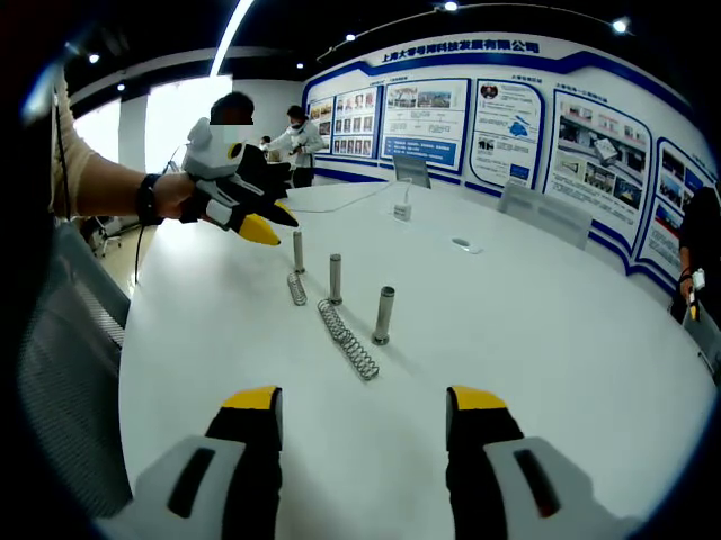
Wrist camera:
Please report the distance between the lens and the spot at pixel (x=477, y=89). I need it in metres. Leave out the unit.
1.491

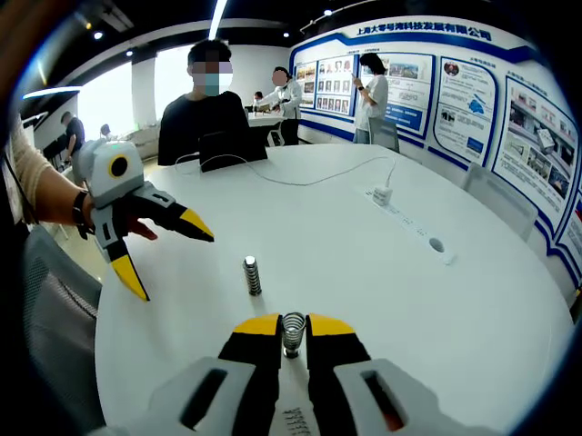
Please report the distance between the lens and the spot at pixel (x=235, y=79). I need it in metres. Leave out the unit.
3.180

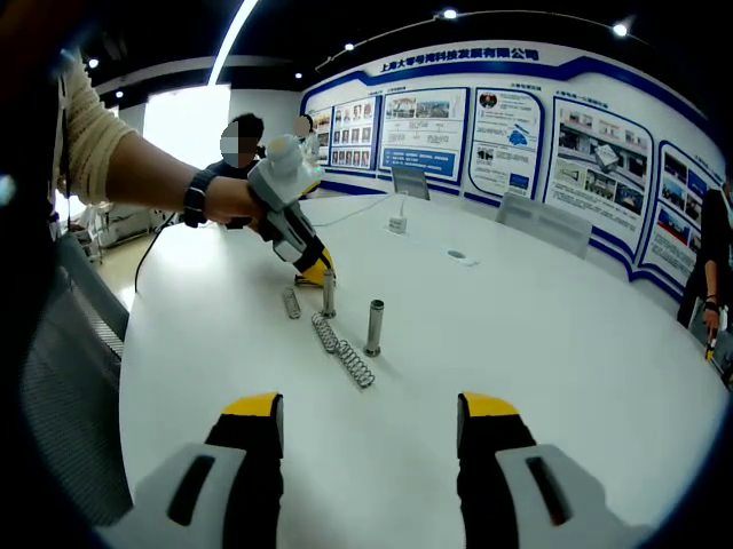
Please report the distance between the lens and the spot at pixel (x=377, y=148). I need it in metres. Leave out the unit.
2.708

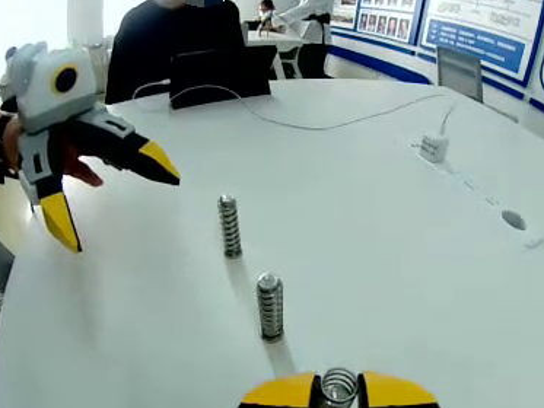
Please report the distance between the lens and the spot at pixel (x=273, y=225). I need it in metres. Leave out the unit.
0.297

